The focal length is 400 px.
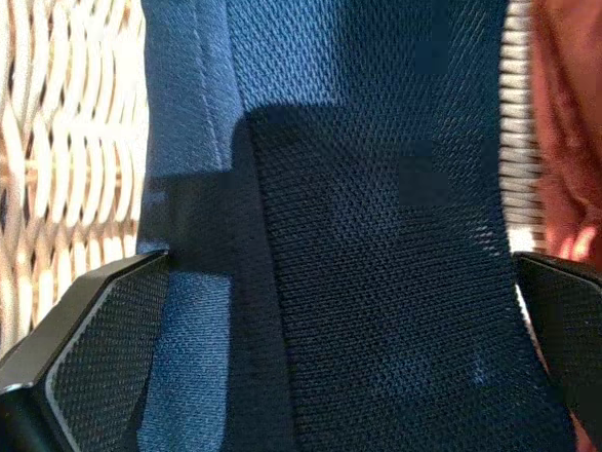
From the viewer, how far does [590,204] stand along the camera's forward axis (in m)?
0.12

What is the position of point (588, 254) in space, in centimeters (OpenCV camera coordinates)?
(8.3, 0.8, 11.6)

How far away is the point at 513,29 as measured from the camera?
0.423 feet

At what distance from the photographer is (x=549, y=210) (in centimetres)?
12.5

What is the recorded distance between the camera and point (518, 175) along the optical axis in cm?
12.7

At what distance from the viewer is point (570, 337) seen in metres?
0.09

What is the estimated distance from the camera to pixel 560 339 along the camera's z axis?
91mm

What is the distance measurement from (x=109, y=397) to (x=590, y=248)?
0.13 metres

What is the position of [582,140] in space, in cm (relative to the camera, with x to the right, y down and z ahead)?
(8.4, -2.6, 11.9)

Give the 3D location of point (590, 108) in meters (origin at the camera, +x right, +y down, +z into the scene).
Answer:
(0.084, -0.034, 0.117)

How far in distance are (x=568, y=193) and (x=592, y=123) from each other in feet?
0.07

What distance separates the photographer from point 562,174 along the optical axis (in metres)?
0.12

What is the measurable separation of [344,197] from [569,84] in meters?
0.09

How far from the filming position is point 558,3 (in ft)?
0.41

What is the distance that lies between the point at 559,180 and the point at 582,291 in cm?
5.1

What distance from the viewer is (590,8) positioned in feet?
0.39
